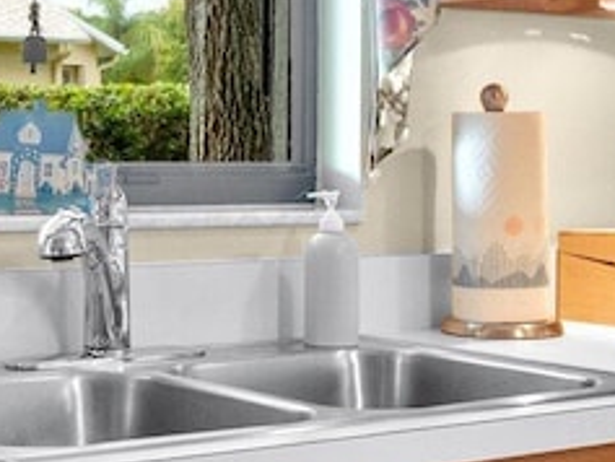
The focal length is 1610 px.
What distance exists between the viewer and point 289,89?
2.51m

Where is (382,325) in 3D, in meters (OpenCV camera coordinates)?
(0.11, 0.14, 2.40)

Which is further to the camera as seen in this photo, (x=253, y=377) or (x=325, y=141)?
(x=325, y=141)

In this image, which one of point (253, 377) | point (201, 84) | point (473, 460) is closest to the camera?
point (473, 460)

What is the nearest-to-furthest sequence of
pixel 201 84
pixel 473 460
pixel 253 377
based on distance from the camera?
pixel 473 460 → pixel 253 377 → pixel 201 84

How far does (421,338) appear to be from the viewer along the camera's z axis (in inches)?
91.4

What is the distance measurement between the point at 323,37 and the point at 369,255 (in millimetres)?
345

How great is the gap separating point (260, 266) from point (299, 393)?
0.75ft

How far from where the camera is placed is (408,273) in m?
2.44

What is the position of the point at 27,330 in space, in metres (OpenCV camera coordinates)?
(-0.36, 0.13, 2.07)

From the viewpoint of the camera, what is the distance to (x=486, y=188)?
232 cm

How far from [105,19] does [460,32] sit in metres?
0.56

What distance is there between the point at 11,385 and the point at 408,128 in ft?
2.74

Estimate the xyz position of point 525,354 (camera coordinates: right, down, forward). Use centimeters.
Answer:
(28, 16, 215)

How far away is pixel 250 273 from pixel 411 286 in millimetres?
291

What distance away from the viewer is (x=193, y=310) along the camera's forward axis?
2.21 meters

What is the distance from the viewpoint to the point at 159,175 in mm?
2347

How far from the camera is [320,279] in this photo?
2199mm

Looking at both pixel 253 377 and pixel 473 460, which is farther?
pixel 253 377

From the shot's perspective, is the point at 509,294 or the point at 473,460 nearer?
the point at 473,460

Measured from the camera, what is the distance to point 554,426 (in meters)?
1.72

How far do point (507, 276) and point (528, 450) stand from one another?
2.13 ft

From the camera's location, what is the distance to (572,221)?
268 centimetres
